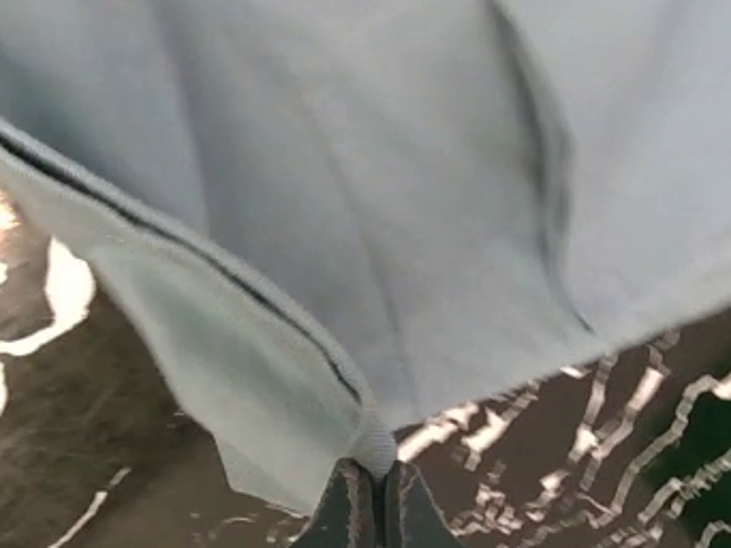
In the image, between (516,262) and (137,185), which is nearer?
(137,185)

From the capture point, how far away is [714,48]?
0.957 ft

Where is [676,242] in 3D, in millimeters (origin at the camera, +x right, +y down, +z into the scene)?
(111, -11, 298)

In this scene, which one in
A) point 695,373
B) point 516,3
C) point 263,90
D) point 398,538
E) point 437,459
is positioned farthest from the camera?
point 695,373

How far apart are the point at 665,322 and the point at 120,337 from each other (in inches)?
7.56

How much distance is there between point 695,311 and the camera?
30.9cm

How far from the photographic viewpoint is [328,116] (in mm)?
253

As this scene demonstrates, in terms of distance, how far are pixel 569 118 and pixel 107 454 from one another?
0.181 meters

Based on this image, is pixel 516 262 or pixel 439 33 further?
pixel 516 262

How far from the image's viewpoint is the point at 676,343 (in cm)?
31.3

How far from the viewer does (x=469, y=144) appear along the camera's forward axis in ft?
0.883

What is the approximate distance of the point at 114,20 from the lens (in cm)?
22.4

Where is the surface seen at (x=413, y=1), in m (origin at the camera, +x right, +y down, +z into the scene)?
(0.014, -0.079, 0.254)

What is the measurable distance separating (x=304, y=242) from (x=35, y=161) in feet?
0.291

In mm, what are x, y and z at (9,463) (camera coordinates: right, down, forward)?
(-104, 55, 241)

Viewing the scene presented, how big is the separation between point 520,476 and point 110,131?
183 mm

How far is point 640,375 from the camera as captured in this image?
310 millimetres

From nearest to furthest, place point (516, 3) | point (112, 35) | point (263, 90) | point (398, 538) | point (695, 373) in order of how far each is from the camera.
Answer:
1. point (398, 538)
2. point (112, 35)
3. point (263, 90)
4. point (516, 3)
5. point (695, 373)

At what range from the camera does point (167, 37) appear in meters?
0.232

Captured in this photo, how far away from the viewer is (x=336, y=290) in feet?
0.865

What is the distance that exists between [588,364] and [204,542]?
148mm

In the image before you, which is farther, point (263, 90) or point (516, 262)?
point (516, 262)
